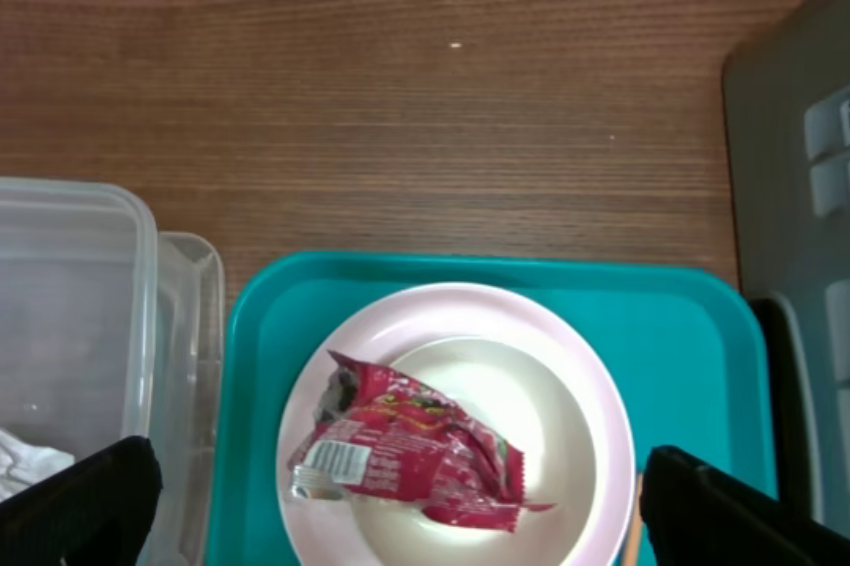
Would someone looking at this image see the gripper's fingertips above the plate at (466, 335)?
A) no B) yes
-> A
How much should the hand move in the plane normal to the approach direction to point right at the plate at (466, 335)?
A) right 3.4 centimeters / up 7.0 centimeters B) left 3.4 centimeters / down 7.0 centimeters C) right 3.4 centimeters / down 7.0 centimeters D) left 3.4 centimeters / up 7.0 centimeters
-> C
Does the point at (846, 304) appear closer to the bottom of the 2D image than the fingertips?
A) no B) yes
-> A
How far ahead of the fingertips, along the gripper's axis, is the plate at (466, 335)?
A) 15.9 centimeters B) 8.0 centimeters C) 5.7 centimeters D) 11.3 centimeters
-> A
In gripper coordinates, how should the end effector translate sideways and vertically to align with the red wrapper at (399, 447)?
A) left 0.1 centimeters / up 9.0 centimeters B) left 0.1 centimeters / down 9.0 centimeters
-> B
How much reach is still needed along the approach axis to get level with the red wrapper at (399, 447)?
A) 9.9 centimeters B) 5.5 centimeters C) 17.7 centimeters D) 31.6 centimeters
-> A
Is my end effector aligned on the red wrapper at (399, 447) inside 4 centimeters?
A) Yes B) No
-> B
